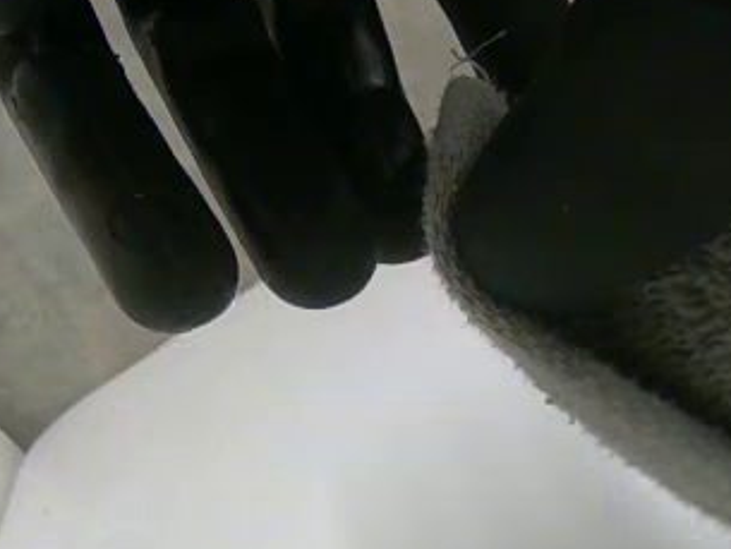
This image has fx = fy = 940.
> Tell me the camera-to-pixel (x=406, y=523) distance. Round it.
Estimated at 35 cm.
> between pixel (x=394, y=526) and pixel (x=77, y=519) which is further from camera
Pixel (x=77, y=519), by depth.
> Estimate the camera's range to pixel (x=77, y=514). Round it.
The depth is 53 cm.
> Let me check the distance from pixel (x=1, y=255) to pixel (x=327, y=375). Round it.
Approximately 27 cm.
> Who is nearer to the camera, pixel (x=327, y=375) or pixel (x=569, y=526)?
It looks like pixel (x=569, y=526) is nearer.
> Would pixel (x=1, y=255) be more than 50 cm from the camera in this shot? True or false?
True.
